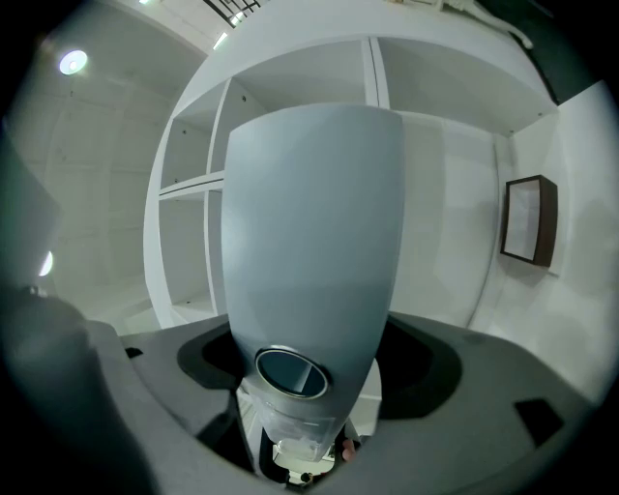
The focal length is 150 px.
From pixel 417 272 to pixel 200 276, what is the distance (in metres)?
0.825

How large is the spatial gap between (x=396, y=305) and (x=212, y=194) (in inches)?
22.75

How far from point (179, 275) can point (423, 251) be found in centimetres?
85.9

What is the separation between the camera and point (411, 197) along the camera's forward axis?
354 millimetres

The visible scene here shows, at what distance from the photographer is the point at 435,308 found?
360 millimetres

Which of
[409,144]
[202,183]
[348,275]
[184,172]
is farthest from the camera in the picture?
[184,172]

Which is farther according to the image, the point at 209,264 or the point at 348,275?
the point at 209,264

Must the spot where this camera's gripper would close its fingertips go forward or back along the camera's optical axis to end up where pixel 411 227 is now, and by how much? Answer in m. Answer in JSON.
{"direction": "forward", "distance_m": 0.258}

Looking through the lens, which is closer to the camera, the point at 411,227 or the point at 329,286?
the point at 329,286

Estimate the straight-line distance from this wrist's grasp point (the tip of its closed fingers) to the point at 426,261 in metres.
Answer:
0.426

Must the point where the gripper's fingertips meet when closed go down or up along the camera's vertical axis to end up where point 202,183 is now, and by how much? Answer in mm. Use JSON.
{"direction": "up", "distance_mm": 181}

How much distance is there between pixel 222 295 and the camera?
31.5cm

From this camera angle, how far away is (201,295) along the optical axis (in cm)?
53.3

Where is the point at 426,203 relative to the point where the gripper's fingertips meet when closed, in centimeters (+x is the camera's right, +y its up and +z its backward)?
(32.9, 16.5, -23.7)

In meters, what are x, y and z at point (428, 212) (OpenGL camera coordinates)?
(0.331, 0.087, -0.344)

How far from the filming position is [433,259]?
354mm

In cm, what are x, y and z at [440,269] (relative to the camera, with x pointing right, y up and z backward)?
(38.3, -7.8, -34.8)

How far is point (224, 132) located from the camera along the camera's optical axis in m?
0.249

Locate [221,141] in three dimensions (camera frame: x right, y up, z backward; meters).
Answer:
(-0.195, 0.221, -0.250)

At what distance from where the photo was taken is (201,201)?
19.96 inches

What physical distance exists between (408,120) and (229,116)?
495mm

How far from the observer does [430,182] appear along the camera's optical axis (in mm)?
330

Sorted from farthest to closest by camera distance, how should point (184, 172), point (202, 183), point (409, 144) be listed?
point (184, 172)
point (409, 144)
point (202, 183)

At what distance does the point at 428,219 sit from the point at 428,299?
0.801 ft

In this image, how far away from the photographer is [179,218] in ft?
1.423

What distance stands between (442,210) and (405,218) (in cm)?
11.8
